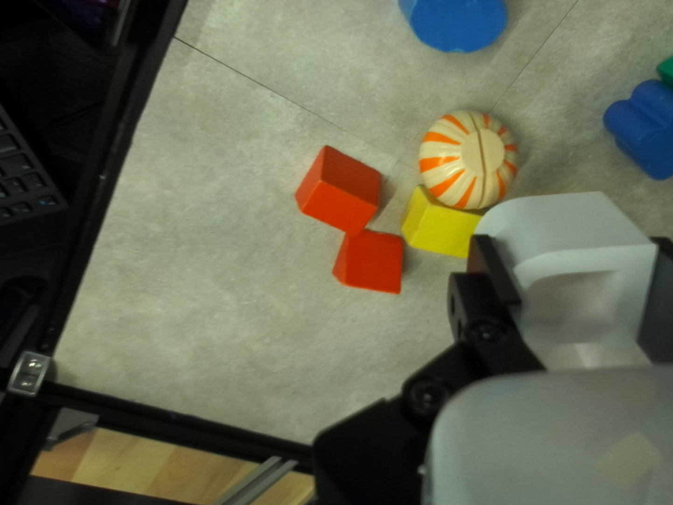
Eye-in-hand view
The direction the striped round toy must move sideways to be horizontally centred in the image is left.
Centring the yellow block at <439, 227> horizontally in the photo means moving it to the left.
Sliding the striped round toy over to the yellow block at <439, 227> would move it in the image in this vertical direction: down.
